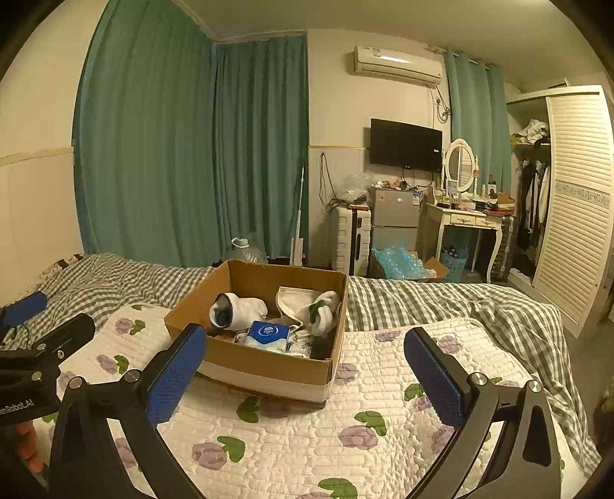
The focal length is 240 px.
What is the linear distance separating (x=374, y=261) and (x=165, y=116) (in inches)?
73.37

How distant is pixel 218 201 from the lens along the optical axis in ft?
7.080

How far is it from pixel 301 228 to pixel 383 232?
2.642ft

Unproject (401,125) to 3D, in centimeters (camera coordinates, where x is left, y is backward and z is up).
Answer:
(-86.7, -178.2, 119.8)

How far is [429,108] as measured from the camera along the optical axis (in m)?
1.745

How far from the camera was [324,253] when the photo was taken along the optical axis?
229.7 cm

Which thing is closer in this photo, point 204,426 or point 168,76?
point 204,426

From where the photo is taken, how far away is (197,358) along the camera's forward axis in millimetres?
93

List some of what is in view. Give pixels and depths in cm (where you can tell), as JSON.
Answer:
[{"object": "white-and-green sock", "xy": [324, 311], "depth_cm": 33.2}, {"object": "small fridge", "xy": [395, 223], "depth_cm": 179.2}, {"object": "wardrobe", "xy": [576, 200]}, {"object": "open cardboard box", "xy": [265, 367], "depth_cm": 23.8}, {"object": "dressing table", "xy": [469, 222], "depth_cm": 167.1}, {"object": "grey checked blanket", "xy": [441, 303], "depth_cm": 46.0}]

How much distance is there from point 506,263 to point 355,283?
2.239 metres

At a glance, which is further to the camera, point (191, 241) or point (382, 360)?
point (191, 241)

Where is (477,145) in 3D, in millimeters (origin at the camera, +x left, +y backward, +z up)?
(-1740, -1724, 1134)

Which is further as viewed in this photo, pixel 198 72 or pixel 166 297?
pixel 198 72

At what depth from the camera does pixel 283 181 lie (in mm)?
2162

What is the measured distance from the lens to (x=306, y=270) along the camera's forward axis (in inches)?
15.36

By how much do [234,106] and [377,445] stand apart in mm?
2518

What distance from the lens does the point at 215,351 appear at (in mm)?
246

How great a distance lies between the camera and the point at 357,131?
74.95 inches
